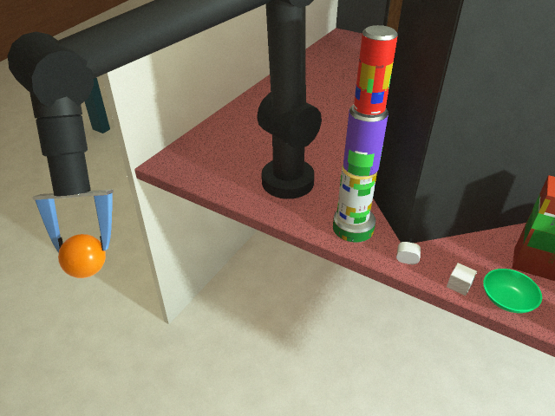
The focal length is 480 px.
**Question:** From the camera, how far is the charger at (408, 252)? Roughly is fine. Say it as you would aloud.
**Answer:** ninety centimetres

**Question:** Give me the depth of the can at (364, 143). Roughly is fine. Say it as you would aloud.
**Answer:** eighty-one centimetres

**Question:** Which is the closer of the two, the point at (42, 69) or the bowl at (512, 290)?
**Answer:** the point at (42, 69)

**Question:** From the camera's point of view, is the point at (435, 191) or the point at (396, 292) farther away?
**Answer:** the point at (396, 292)

**Question:** how far away is the point at (91, 306) from the camera in this shot
Roughly is fine. Say it as you would aloud.
**Answer:** one hundred sixty centimetres

**Question:** What is the distance between the camera and the point at (384, 291)? Roughly is fine. Say it as you would aloud.
**Answer:** one hundred sixty-five centimetres

**Question:** is the camera less than 200 centimetres away from the point at (510, 230)
Answer yes or no.
**Answer:** yes

